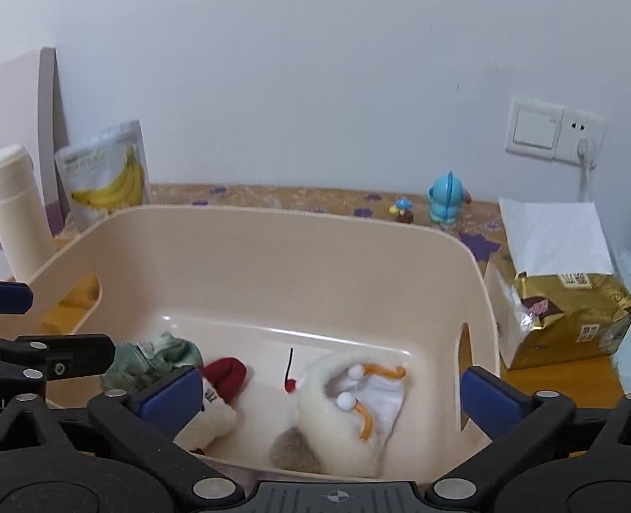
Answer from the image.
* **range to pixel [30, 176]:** 0.360 m.
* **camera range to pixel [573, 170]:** 0.573 m.
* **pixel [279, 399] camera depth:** 0.300 m.
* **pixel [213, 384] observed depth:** 0.287 m.
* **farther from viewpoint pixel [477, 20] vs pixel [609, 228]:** Pixel [609, 228].
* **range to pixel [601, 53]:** 0.462 m.
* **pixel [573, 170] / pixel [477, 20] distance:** 0.294 m.
